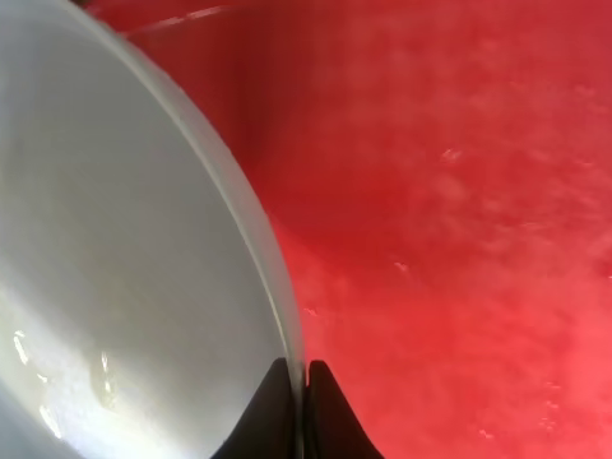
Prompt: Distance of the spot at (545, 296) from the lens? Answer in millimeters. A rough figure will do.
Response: About 168 mm from the camera.

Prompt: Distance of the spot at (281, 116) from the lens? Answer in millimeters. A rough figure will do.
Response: About 198 mm from the camera.

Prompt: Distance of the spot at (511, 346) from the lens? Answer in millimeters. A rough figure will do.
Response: About 176 mm from the camera.

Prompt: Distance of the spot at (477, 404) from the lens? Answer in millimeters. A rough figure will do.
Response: About 186 mm from the camera.

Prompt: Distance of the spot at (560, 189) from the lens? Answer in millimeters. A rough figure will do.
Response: About 159 mm from the camera.

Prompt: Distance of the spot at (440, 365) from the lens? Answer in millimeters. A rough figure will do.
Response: About 190 mm from the camera.

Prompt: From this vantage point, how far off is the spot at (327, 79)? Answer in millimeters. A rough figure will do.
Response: 186 mm or so.

